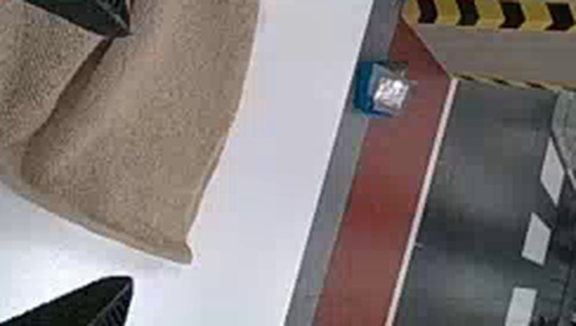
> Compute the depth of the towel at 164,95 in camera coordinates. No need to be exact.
13 inches
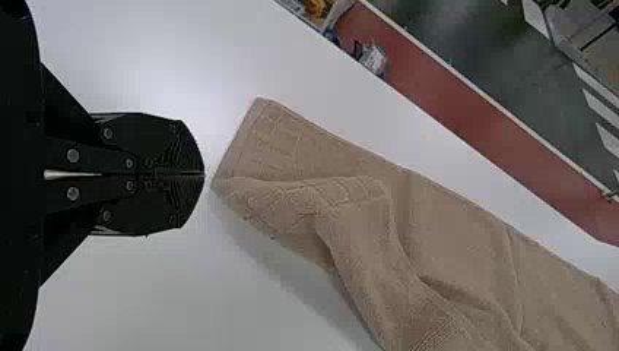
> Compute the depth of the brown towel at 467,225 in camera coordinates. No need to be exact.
17 inches
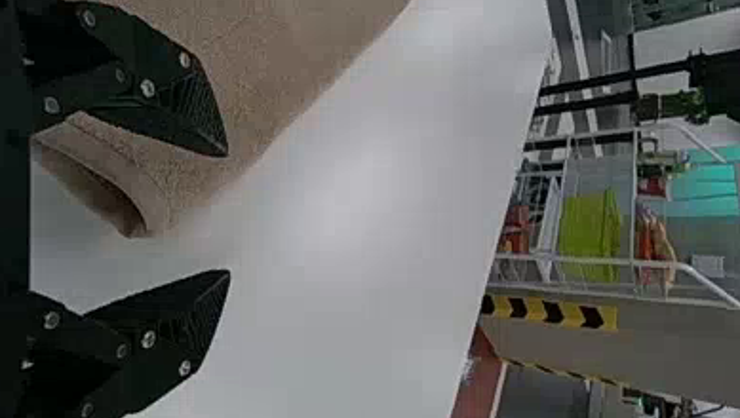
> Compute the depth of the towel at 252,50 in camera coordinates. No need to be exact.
12 inches
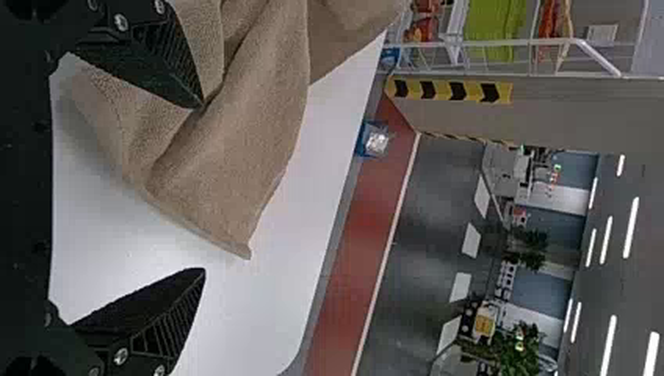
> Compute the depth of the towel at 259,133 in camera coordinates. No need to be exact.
13 inches
